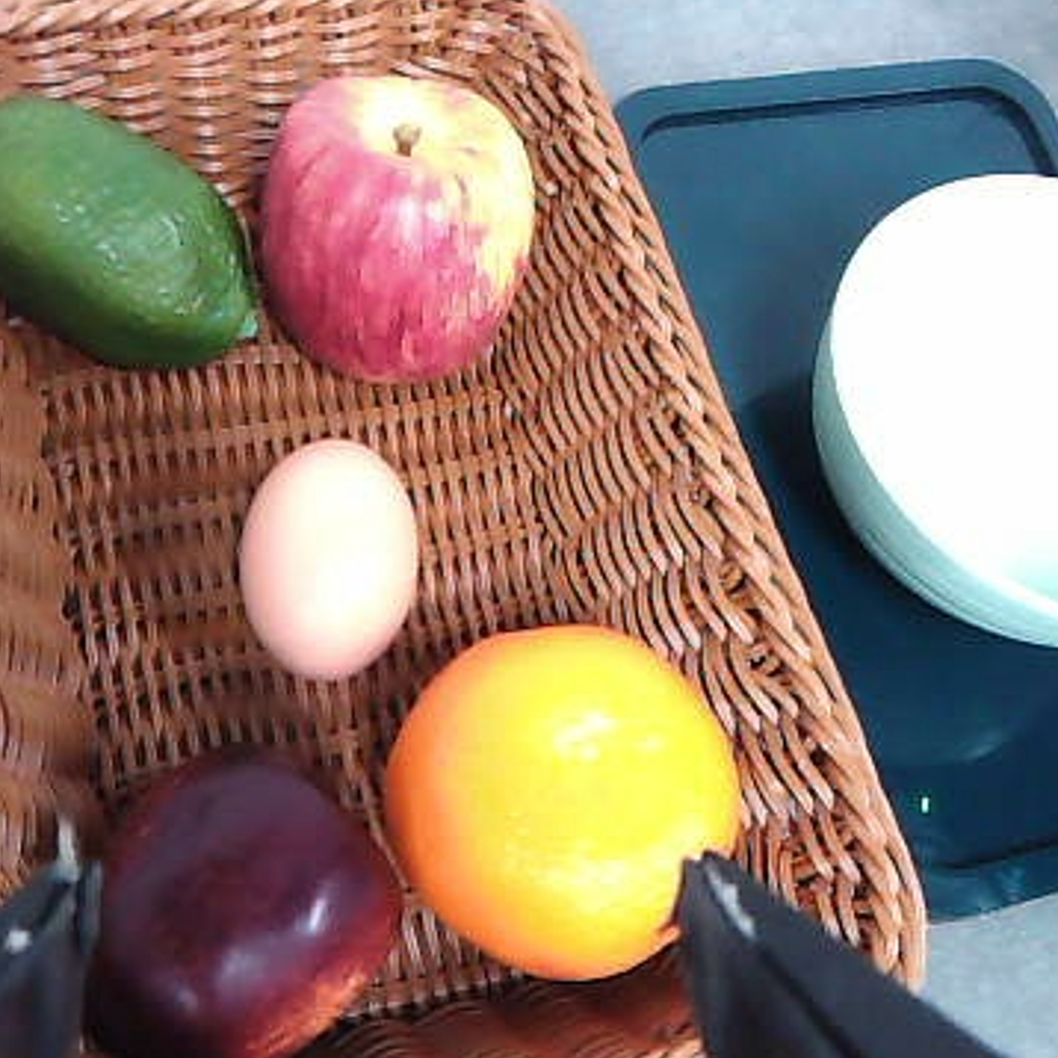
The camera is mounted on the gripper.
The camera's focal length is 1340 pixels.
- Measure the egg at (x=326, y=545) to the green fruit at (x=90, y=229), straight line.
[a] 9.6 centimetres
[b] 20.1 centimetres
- [a] 9.6 centimetres
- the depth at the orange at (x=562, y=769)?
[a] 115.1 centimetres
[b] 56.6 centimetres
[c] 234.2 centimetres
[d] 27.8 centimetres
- [d] 27.8 centimetres
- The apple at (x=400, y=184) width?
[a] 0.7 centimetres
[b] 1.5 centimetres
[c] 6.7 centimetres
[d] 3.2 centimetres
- [c] 6.7 centimetres
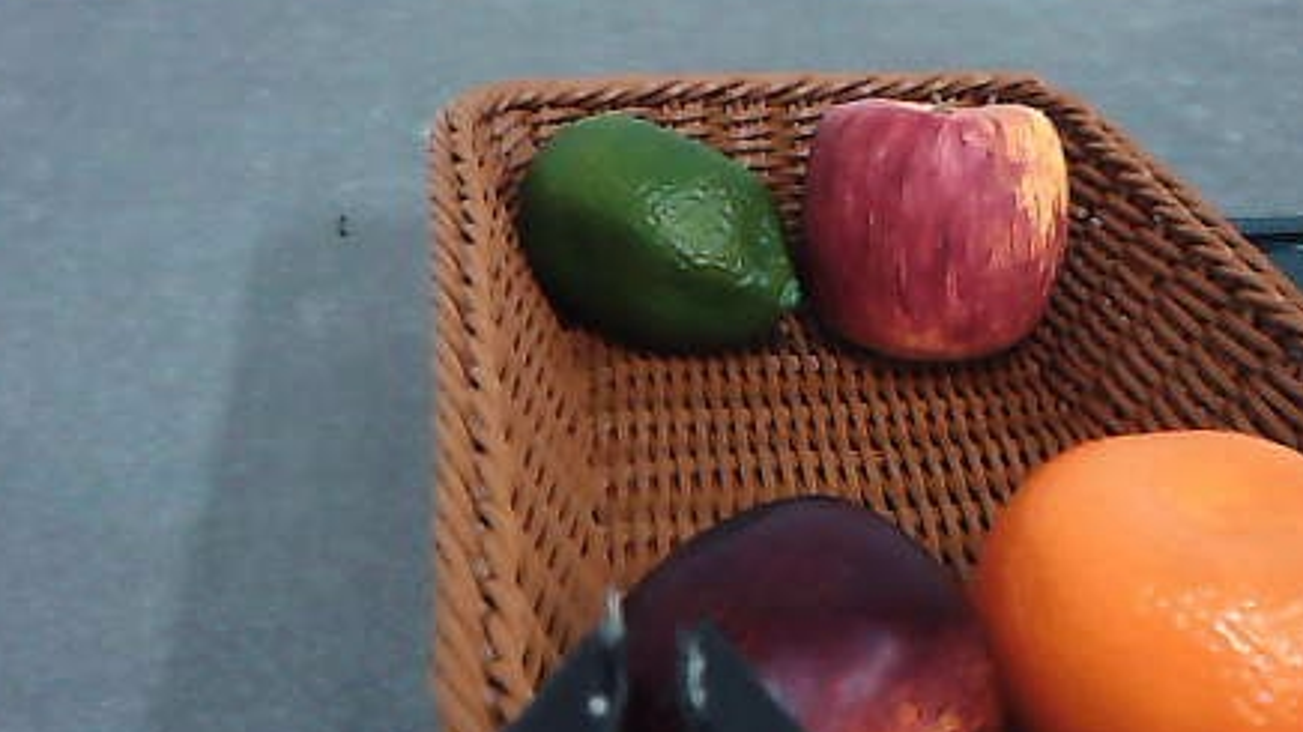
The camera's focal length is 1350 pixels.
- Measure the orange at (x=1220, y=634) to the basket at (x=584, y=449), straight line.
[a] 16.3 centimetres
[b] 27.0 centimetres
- [a] 16.3 centimetres
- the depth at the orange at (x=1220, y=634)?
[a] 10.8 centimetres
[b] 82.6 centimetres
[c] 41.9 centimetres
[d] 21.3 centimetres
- [d] 21.3 centimetres
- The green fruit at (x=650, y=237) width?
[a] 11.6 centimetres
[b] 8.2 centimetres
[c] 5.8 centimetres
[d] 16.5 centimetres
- [c] 5.8 centimetres
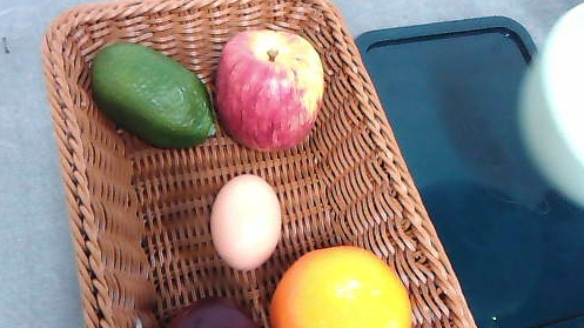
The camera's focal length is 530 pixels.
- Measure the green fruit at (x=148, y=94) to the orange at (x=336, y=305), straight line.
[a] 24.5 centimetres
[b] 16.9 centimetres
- [b] 16.9 centimetres
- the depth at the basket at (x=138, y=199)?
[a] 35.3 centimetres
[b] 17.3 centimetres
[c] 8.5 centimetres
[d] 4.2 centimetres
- [a] 35.3 centimetres
